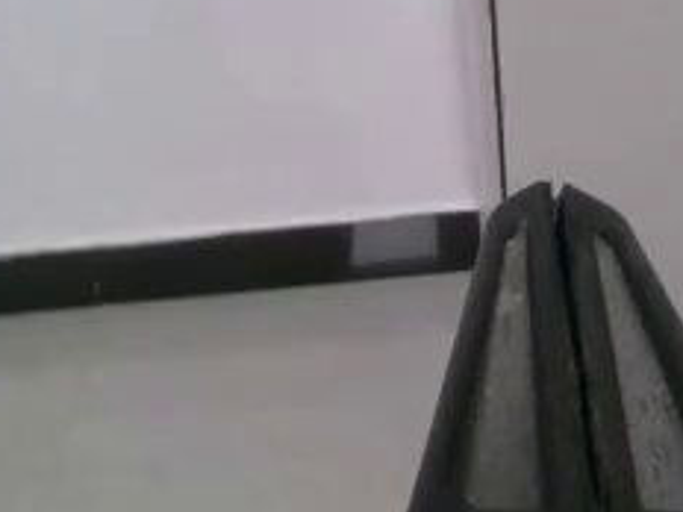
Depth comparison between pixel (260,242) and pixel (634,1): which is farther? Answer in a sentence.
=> Of pixel (260,242) and pixel (634,1), the one sitting further away is pixel (260,242).
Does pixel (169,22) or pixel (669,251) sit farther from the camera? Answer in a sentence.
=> For pixel (169,22) versus pixel (669,251), the deeper object is pixel (169,22).
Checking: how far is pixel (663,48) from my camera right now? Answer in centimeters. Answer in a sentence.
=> Judging by eye, pixel (663,48) is 54.6 centimeters from the camera.
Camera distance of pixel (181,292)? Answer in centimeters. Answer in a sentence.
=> Judging by eye, pixel (181,292) is 96.6 centimeters from the camera.
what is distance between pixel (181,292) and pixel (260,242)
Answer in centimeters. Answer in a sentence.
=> A straight line from pixel (181,292) to pixel (260,242) would be 9.8 centimeters long.
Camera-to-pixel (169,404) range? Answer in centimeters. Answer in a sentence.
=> Along the camera's viewing axis, pixel (169,404) is 87.7 centimeters out.
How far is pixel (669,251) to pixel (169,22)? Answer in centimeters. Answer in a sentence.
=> The estimated distance from pixel (169,22) to pixel (669,251) is 45.5 centimeters.
